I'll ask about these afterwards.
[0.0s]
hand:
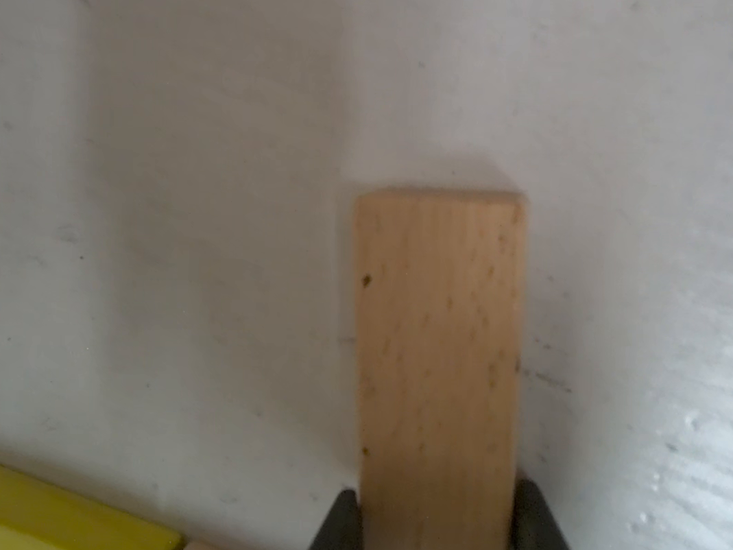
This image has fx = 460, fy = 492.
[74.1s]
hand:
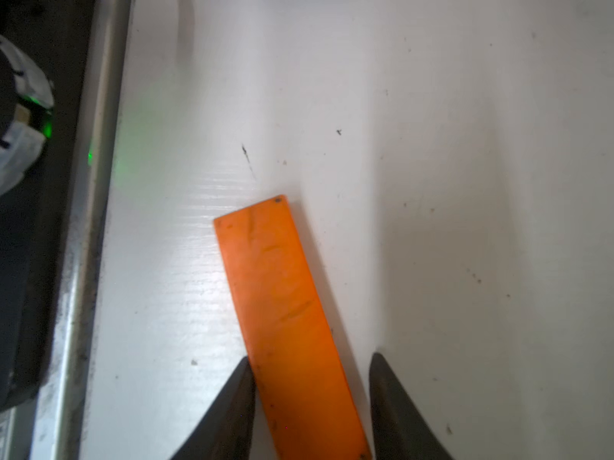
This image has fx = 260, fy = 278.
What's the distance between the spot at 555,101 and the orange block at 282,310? Around 14.8 cm.
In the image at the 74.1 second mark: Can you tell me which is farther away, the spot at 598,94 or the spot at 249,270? The spot at 598,94.
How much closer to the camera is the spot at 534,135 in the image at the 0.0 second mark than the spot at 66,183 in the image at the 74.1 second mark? 2.6 cm.
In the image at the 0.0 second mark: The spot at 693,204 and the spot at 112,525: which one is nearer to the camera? The spot at 693,204.
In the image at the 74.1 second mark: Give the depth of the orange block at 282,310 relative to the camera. Around 8.5 cm.
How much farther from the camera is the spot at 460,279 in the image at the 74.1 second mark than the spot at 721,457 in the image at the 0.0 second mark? 2.3 cm.
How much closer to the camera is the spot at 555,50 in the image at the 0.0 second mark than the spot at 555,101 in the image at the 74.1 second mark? 4.4 cm.
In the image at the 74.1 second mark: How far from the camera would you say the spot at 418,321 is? Around 10.0 cm.
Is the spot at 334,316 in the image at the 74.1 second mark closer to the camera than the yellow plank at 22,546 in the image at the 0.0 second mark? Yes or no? Yes.
